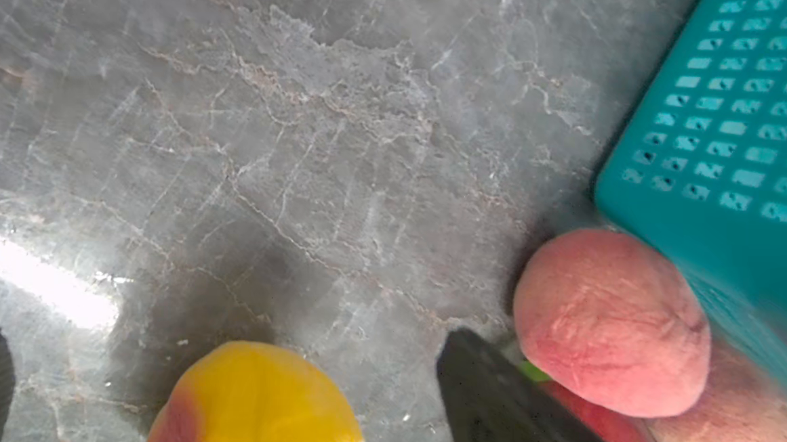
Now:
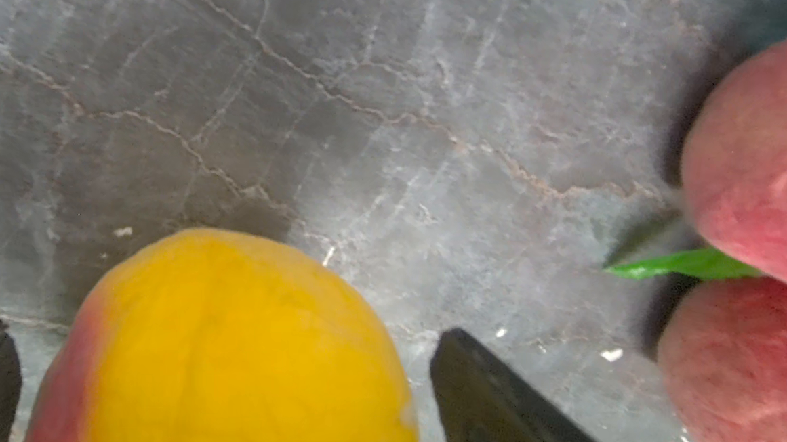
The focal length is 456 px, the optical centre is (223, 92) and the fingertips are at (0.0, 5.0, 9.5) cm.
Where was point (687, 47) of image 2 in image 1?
[514, 232]
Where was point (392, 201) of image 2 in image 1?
[343, 324]
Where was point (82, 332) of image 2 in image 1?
[180, 407]
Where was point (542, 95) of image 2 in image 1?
[432, 260]
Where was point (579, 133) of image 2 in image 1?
[454, 283]
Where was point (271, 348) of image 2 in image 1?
[291, 418]
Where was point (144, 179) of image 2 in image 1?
[200, 309]
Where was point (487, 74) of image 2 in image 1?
[401, 247]
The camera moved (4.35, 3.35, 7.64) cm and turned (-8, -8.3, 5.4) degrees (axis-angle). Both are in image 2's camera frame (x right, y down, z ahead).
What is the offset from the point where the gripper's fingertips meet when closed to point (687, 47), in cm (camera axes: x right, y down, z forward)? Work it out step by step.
Same point in image 1: (514, 232)
Lens distortion: small, but non-square pixels can throw off triangulation
Depth ≈ 14.3 cm
Right of the camera = (x − centre x) × depth / focal length = (687 − 223) × 14.3 / 456 = 14.6 cm
Down from the camera = (y − centre y) × depth / focal length = (47 − 92) × 14.3 / 456 = -1.4 cm
Offset = (right, down, depth) − fingertips = (14.6, -1.4, 14.3) − (0.0, 5.0, 9.5) = (14.6, -6.4, 4.8) cm
Would closing now pinch that exact spot? no
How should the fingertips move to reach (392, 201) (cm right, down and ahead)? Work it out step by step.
Same point in image 1: (343, 324)
Lens distortion: small, but non-square pixels can throw off triangulation
Depth ≈ 13.3 cm
Right of the camera ≈ 4.9 cm
Down from the camera ≈ 3.0 cm
Offset = (right, down, depth) − fingertips = (4.9, 3.0, 13.3) − (0.0, 5.0, 9.5) = (4.9, -2.0, 3.8) cm
Would closing now pinch that exact spot? no
